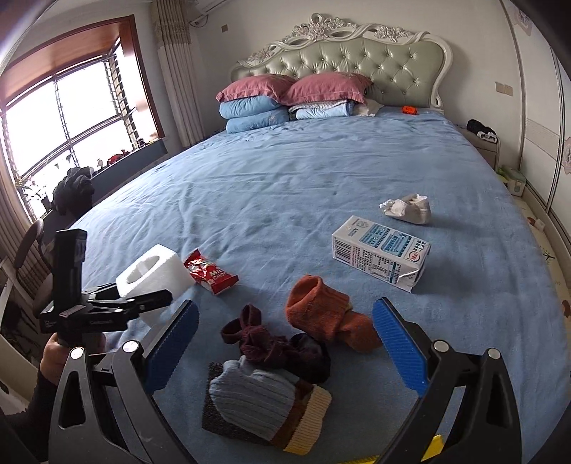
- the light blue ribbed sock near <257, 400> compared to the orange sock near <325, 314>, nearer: The light blue ribbed sock.
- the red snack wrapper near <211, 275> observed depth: 10.4 inches.
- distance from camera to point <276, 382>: 4.9 inches.
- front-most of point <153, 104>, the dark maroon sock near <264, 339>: The dark maroon sock near <264, 339>.
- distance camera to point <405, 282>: 8.1 inches.
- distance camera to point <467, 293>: 7.1 inches.
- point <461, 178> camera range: 15.0 inches.
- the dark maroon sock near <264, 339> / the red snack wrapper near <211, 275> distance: 5.6 inches.
